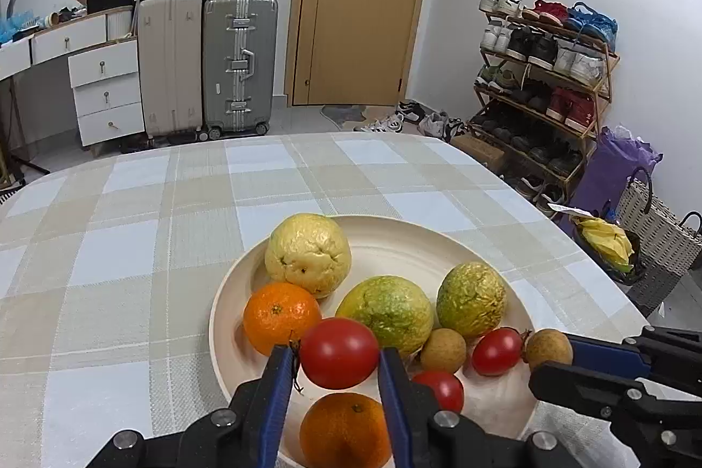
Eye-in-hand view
Operator: gripper aperture needed for the red tomato @ column 339, row 352? Use centimeters. Round it. Just the number.
Robot: 3
Operator: Work out how far the plate @ column 452, row 244 is from the camera's viewpoint. Use centimeters. Round it. Just the number.
Robot: 24
Operator: Looking at this photo, is the checked table @ column 101, row 255 or the red tomato @ column 339, row 352 farther from where the picture was taken?
Robot: checked table
